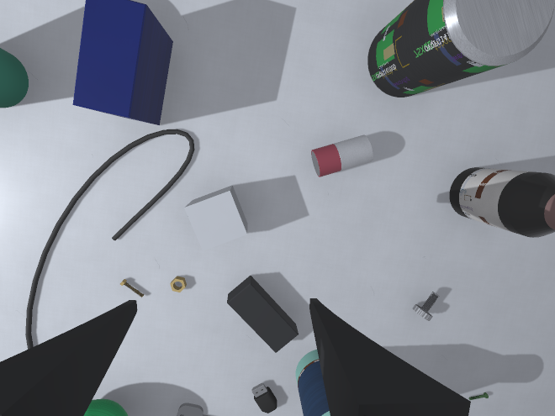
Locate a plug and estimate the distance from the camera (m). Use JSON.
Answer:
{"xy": [264, 398], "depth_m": 0.329}

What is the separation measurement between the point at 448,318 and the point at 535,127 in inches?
8.51

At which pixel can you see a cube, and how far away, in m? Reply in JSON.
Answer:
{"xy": [217, 218], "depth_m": 0.259}

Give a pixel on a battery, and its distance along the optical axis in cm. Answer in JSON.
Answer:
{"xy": [342, 155], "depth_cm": 27.3}

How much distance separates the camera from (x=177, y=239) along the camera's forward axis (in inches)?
11.83

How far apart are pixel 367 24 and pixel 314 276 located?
9.59 inches

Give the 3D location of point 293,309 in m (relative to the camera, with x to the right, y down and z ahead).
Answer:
(0.017, 0.105, 0.325)

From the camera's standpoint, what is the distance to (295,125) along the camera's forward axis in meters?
0.290

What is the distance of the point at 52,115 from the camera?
27.0 cm

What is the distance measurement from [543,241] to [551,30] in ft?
0.691

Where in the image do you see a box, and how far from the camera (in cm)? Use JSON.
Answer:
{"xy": [122, 59], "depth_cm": 20.2}

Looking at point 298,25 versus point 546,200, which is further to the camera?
point 298,25

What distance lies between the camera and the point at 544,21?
0.564 ft

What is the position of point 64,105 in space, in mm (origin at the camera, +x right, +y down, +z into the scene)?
(-185, -89, 270)

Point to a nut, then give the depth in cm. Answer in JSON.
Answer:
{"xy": [175, 286], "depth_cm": 30.6}

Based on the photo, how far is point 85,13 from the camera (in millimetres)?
195

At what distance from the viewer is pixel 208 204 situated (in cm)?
25.7

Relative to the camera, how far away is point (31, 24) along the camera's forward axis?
25.6cm

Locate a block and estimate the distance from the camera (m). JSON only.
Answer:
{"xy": [262, 313], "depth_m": 0.300}

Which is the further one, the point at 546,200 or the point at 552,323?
the point at 552,323

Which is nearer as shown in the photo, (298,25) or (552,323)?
(298,25)

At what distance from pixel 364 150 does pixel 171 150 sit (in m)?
0.174

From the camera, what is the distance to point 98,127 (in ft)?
0.903
